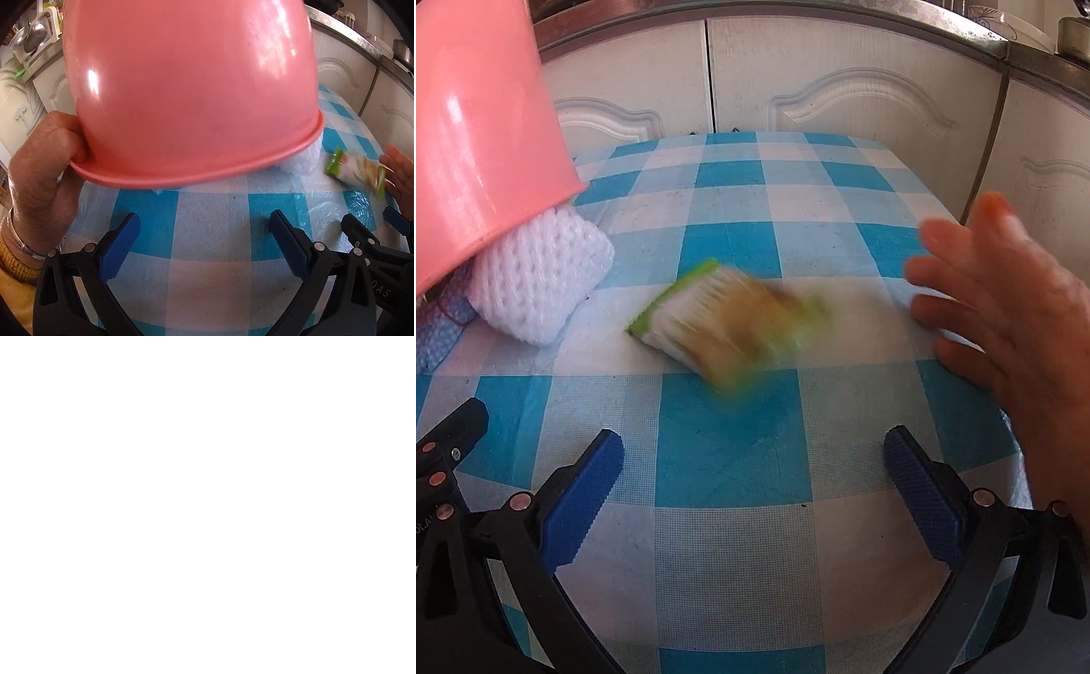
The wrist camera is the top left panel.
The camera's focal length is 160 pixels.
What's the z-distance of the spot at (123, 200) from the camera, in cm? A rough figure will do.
about 12 cm
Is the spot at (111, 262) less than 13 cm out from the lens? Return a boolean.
true
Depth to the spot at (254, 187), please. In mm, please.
about 131 mm
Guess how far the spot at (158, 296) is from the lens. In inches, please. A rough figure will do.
about 3 in
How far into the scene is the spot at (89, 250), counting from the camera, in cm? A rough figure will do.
about 6 cm
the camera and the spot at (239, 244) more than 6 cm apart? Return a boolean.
true
